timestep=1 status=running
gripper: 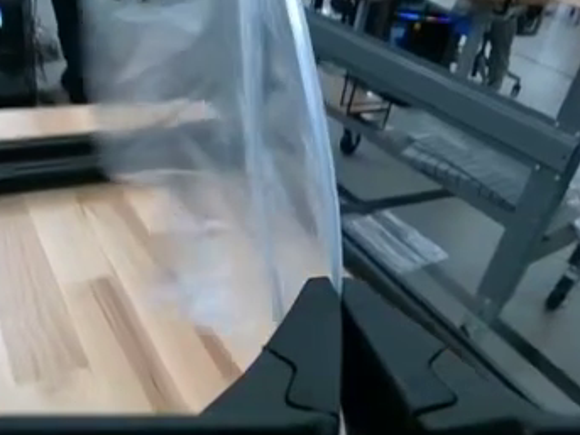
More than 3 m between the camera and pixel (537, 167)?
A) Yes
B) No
B

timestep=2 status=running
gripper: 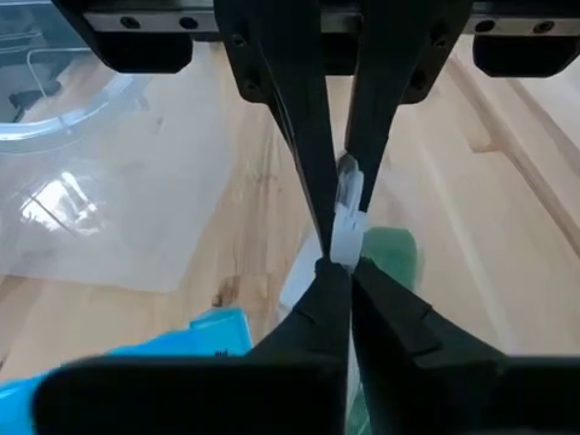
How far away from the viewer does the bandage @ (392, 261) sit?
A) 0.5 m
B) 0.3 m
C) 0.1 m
B

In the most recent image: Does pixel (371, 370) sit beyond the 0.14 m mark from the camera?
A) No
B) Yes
A

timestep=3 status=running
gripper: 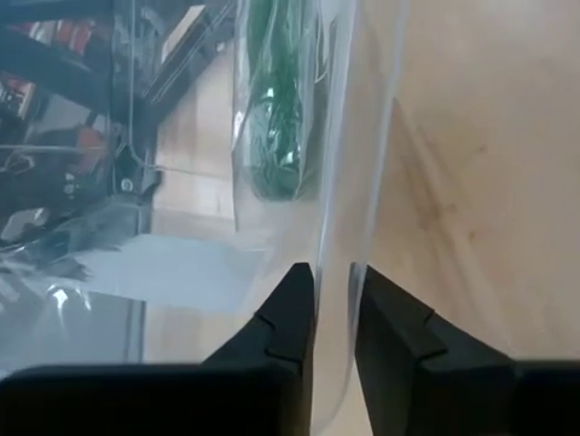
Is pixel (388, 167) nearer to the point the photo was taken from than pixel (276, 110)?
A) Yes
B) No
A

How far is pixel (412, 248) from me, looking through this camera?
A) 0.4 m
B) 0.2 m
B

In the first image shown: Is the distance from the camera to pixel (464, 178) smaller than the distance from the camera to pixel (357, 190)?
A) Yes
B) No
A

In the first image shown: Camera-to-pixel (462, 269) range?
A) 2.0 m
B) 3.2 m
A

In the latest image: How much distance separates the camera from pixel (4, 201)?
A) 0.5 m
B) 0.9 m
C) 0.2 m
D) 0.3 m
D

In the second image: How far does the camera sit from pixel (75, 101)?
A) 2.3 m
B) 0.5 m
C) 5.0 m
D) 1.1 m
B

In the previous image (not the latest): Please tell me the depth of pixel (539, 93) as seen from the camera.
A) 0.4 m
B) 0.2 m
A

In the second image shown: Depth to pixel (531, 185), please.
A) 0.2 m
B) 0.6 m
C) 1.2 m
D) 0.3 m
D

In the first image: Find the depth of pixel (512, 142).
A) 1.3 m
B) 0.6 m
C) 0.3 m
A

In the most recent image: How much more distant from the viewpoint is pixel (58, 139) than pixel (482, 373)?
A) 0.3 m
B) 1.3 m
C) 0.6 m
A

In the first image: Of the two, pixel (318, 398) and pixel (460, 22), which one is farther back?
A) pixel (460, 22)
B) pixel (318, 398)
A

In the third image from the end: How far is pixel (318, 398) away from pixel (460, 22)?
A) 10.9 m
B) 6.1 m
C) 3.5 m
C

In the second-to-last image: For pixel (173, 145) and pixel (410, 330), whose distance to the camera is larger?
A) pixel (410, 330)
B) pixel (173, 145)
B

